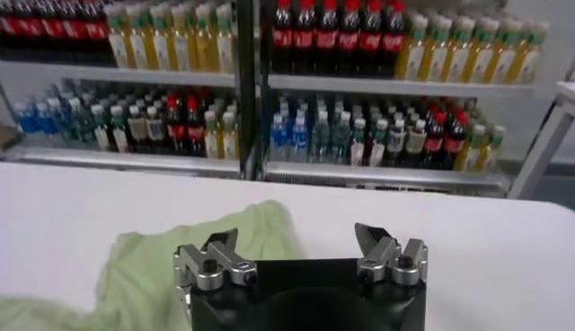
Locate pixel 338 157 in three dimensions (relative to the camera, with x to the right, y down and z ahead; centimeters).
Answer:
(18.0, -4.3, 113.6)

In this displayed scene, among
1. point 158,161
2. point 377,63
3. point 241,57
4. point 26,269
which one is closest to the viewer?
point 26,269

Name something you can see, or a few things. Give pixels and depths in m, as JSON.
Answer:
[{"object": "green cloth", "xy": [144, 269], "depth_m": 0.259}]

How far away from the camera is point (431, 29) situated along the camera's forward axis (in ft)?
3.042

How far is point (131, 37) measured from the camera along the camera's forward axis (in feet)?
3.179

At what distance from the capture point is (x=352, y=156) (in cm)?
111.5

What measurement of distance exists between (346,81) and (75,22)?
900 millimetres

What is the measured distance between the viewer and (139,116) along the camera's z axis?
110.4cm

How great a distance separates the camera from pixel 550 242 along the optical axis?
311 millimetres

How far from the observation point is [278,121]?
3.564 ft

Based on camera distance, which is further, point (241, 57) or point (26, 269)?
point (241, 57)

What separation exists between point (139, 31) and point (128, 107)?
0.308 m

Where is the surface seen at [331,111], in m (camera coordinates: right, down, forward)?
(0.159, -0.225, 1.159)

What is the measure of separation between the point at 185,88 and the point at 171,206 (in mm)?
1003

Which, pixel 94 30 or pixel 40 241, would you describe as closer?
pixel 40 241

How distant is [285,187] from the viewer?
14.54 inches

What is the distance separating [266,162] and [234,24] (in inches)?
18.46

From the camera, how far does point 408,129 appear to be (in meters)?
1.071
